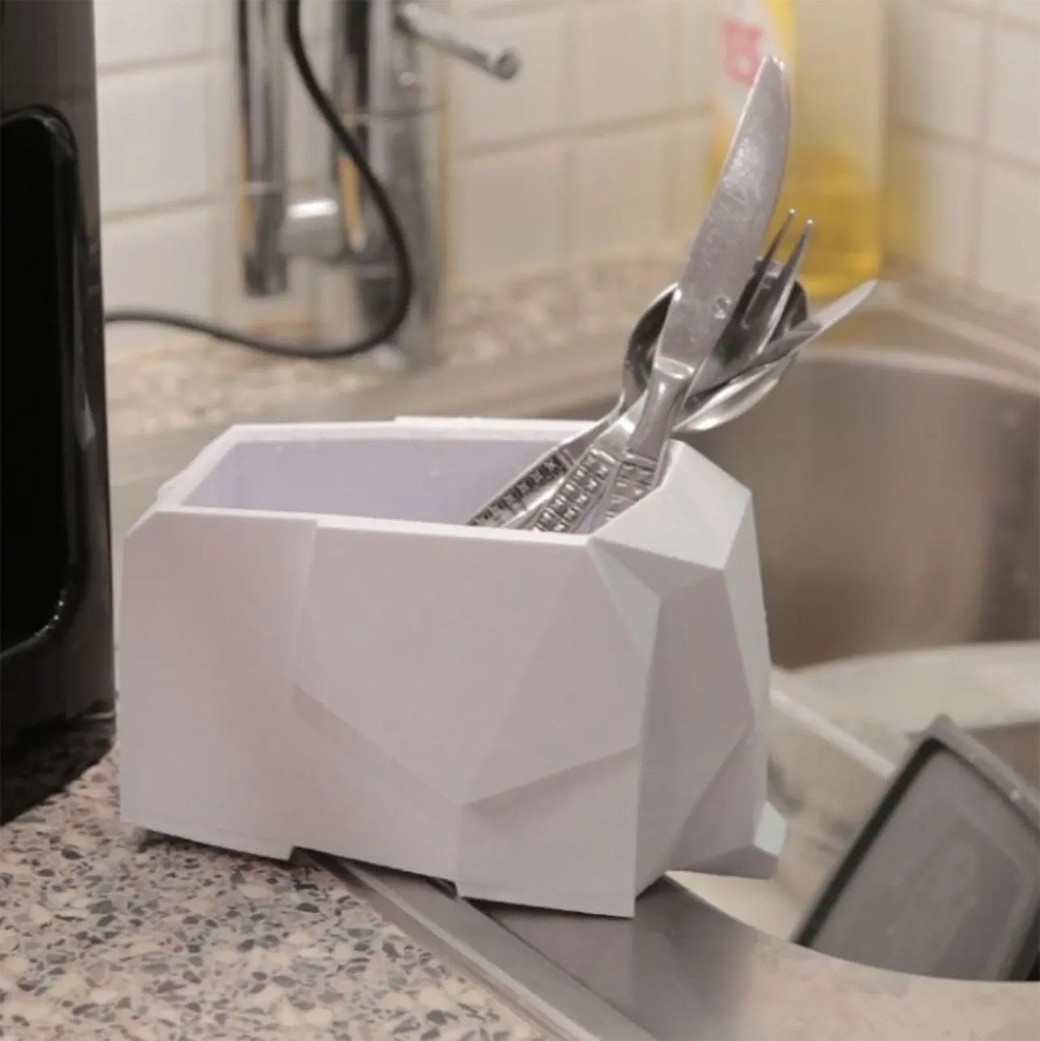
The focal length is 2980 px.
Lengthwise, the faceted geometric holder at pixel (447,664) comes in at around 185 mm.
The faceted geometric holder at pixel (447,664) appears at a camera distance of 834 mm.
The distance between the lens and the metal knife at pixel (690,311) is 861 mm.
